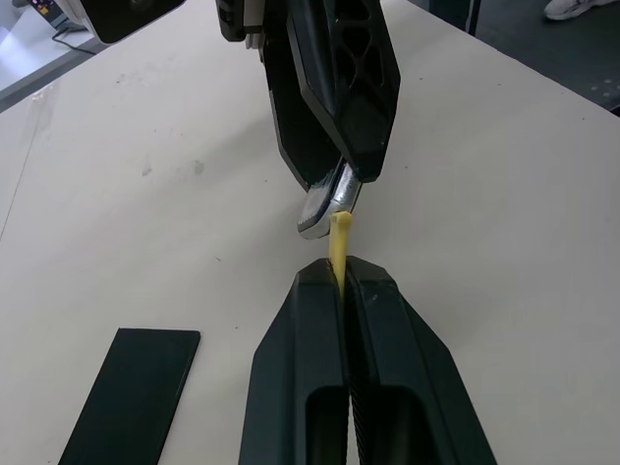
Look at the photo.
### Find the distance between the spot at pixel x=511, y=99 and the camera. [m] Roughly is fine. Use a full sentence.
The spot at pixel x=511, y=99 appears at a camera distance of 0.21 meters.

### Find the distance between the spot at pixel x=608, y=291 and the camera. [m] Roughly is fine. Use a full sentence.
The spot at pixel x=608, y=291 appears at a camera distance of 0.13 meters.

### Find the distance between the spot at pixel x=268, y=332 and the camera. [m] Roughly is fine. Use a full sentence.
The spot at pixel x=268, y=332 appears at a camera distance of 0.07 meters.

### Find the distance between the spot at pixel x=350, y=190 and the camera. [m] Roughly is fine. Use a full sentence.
The spot at pixel x=350, y=190 appears at a camera distance of 0.10 meters.

